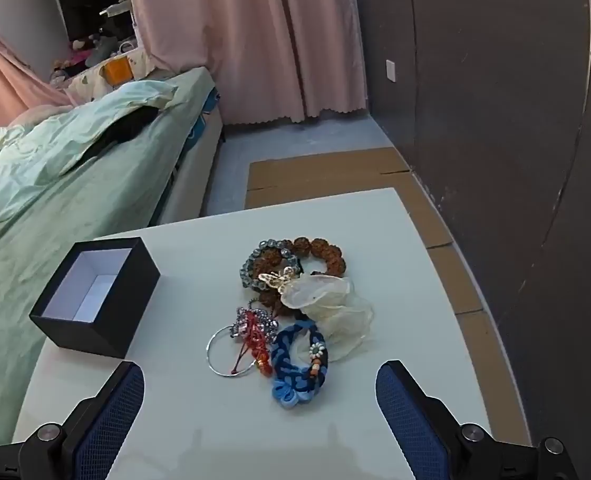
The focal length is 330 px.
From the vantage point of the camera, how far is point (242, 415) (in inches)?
8.58

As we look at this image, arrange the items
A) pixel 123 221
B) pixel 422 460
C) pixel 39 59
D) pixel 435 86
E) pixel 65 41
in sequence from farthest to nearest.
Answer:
1. pixel 65 41
2. pixel 39 59
3. pixel 435 86
4. pixel 123 221
5. pixel 422 460

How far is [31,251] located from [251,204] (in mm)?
847

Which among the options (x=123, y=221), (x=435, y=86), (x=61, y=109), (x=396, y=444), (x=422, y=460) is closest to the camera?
(x=422, y=460)

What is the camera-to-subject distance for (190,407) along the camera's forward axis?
22.6cm

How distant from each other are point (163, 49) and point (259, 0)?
1.692 ft

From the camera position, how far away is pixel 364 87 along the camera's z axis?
1589 millimetres

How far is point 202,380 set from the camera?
9.65 inches

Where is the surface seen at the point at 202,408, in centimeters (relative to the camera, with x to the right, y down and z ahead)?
(-7.2, 13.3, 22.5)

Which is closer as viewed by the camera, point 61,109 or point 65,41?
point 61,109

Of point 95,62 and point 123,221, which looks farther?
point 95,62

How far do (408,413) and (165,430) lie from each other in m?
0.213

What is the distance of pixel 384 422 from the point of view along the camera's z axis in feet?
0.653

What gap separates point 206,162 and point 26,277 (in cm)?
89.7

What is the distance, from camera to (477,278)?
810 millimetres

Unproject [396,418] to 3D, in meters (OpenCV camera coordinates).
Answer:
(0.034, 0.055, 0.089)

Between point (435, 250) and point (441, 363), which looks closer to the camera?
point (441, 363)

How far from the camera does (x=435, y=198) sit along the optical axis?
1.065 m

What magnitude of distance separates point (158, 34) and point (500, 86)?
4.592ft

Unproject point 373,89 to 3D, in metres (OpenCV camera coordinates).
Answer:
(0.424, -0.798, 1.553)

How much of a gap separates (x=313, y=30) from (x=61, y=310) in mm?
1587

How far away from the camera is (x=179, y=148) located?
0.909 m

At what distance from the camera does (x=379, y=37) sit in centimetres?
122.5
